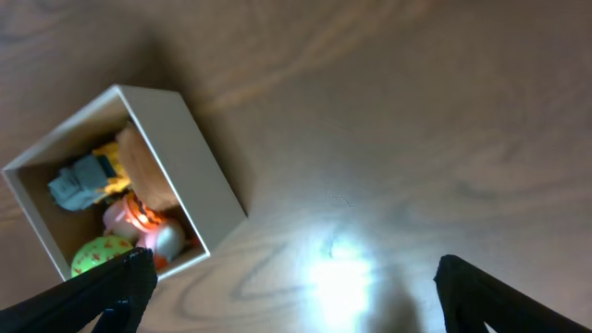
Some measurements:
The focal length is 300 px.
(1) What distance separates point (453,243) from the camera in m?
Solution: Looking through the camera, point (453,243) is about 0.339 m away.
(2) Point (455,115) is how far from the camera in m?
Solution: In camera coordinates, point (455,115) has a depth of 0.319 m.
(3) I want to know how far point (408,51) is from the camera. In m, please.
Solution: Measured from the camera, point (408,51) is 0.319 m away.
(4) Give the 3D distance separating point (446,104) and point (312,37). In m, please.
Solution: The distance of point (446,104) from point (312,37) is about 0.164 m.
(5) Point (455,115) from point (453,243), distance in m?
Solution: Point (453,243) lies at a distance from point (455,115) of about 0.144 m.
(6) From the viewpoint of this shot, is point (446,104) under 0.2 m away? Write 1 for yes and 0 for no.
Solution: 0
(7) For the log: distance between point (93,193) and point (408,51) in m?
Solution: The real-world distance between point (93,193) and point (408,51) is approximately 0.397 m.
